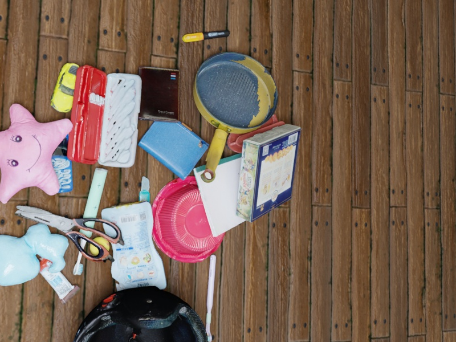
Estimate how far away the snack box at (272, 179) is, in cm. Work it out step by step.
Endpoints: (273, 128), (260, 217)
True span ≈ 20.0 cm
Span in pixels = √((273 − 260)² + (217 − 128)²) = 90 px
Focal length ≈ 520 px
Distance from the camera = focal length × true span / span in pixels = 520 × 20.0 / 90 = 115.6 cm
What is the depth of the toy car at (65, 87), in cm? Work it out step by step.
Endpoints: (69, 62), (60, 112)
True span ≈ 10.4 cm
Span in pixels = √((69 − 60)² + (112 − 62)²) = 51 px
Distance from the camera = focal length × true span / span in pixels = 520 × 10.4 / 51 = 106.0 cm
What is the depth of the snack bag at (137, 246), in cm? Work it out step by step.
Endpoints: (127, 203), (141, 286)
True span ≈ 17.6 cm
Span in pixels = √((141 − 127)² + (286 − 203)²) = 84 px
Distance from the camera = focal length × true span / span in pixels = 520 × 17.6 / 84 = 109.0 cm
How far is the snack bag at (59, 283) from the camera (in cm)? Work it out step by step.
Endpoints: (39, 260), (72, 296)
True span ≈ 9.9 cm
Span in pixels = √((72 − 39)² + (296 − 260)²) = 49 px
Distance from the camera = focal length × true span / span in pixels = 520 × 9.9 / 49 = 105.1 cm
